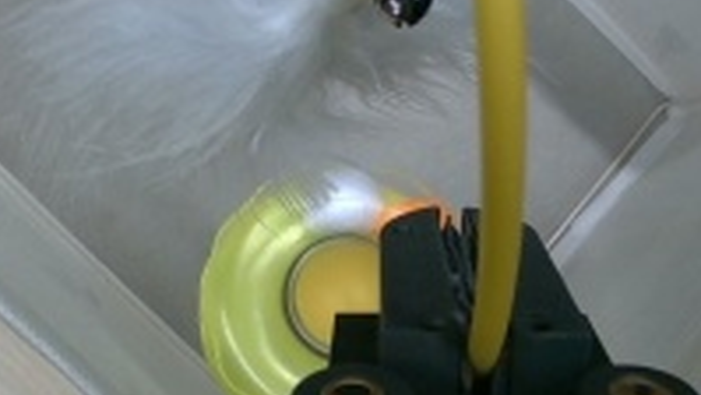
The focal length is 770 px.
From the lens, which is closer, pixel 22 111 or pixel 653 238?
pixel 653 238

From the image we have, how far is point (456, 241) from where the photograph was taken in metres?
0.124

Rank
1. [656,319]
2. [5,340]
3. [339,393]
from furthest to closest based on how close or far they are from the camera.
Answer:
[5,340] → [656,319] → [339,393]

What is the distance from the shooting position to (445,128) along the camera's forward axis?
39.4cm

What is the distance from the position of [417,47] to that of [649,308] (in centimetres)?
19.0

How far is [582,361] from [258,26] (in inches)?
13.21

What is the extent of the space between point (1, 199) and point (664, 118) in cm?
33.1

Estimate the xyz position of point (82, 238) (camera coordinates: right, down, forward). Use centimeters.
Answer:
(-12.8, 2.0, 37.2)

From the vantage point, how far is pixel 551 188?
15.52 inches

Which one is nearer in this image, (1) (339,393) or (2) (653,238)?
(1) (339,393)

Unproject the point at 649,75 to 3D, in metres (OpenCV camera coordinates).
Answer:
(0.159, -0.064, 0.401)

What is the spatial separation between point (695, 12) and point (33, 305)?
301mm

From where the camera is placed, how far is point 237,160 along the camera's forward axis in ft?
1.260

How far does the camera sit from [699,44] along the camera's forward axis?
14.09 inches

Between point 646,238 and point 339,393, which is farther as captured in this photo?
point 646,238

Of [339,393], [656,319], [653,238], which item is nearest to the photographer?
[339,393]

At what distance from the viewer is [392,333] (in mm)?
84

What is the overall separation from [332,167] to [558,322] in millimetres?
308

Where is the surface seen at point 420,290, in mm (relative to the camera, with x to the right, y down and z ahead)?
(9, 11, 93)

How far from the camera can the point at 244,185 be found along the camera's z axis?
1.257ft

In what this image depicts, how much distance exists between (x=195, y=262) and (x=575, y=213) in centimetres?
19.5

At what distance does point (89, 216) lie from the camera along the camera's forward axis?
374 millimetres

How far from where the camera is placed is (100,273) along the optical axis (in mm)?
369
